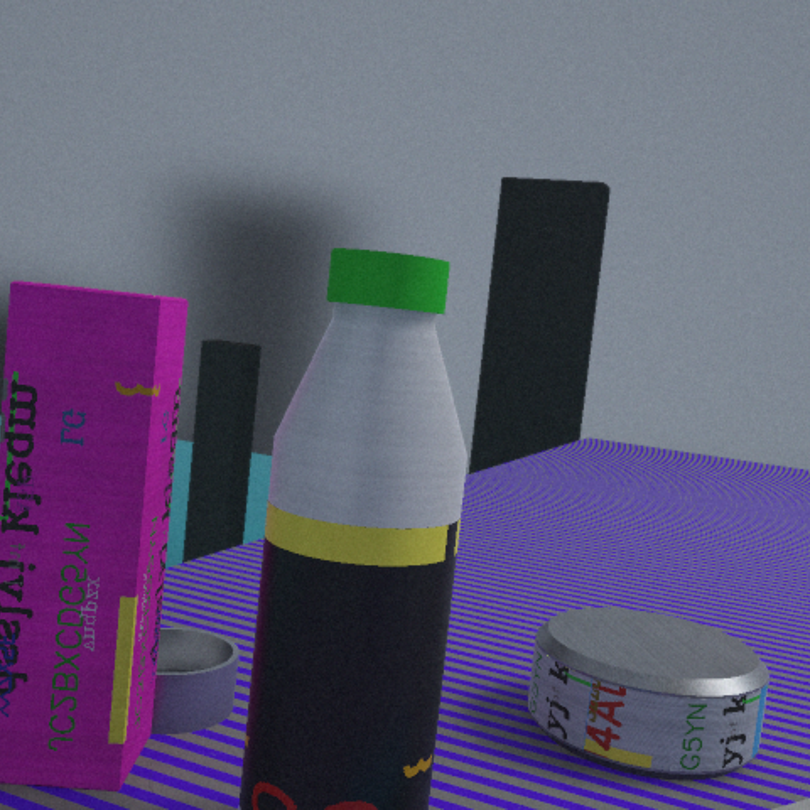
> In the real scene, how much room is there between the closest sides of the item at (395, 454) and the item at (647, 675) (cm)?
roughly 8.0 centimeters
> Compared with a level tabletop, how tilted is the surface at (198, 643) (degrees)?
roughly 89 degrees
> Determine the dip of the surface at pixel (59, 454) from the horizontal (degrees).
roughly 90 degrees
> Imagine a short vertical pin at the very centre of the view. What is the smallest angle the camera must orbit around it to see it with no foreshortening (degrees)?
roughly 5 degrees
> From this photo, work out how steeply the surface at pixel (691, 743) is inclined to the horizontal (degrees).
roughly 90 degrees
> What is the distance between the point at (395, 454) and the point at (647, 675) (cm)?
roughly 14.7 centimeters
